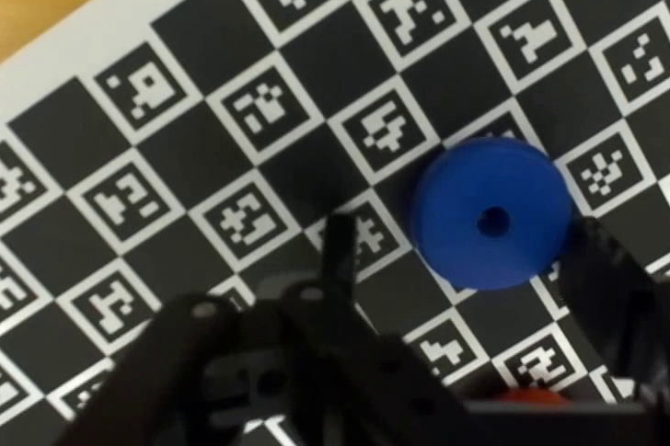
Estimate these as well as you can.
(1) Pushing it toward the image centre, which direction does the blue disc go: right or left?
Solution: Left.
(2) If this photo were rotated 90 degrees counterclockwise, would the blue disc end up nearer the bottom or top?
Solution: Top.
